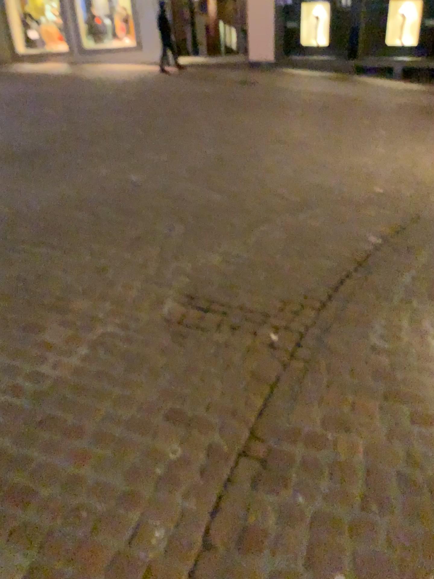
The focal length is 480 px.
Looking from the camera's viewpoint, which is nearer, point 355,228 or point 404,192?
point 355,228

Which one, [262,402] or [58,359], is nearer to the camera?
[262,402]

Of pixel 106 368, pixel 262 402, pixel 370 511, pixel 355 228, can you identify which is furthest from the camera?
pixel 355 228

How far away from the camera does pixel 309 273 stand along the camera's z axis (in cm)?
297

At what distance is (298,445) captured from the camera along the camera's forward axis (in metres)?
1.65

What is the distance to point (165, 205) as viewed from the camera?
403cm

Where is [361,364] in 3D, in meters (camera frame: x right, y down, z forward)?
(0.63, 0.35, 2.08)

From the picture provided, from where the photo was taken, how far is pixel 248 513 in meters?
1.41

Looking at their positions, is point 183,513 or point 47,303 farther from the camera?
point 47,303

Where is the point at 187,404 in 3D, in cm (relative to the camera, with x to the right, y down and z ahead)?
(-11, 46, 184)

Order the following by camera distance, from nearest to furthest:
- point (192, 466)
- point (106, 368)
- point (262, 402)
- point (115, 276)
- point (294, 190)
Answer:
point (192, 466) → point (262, 402) → point (106, 368) → point (115, 276) → point (294, 190)

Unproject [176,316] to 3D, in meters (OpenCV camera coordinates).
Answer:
(-0.20, 0.17, 2.44)

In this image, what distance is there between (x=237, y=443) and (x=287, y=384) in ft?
1.29

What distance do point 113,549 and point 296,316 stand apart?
148 cm

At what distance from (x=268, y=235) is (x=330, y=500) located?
231 cm

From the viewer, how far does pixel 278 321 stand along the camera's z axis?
244 cm

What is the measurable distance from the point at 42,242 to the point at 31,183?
1.49 meters

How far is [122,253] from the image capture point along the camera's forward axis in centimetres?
313

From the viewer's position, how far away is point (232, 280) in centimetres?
284

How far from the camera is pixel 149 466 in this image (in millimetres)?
1558

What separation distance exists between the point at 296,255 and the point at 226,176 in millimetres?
1909

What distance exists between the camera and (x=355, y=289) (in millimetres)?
2777

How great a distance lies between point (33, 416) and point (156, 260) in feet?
4.83
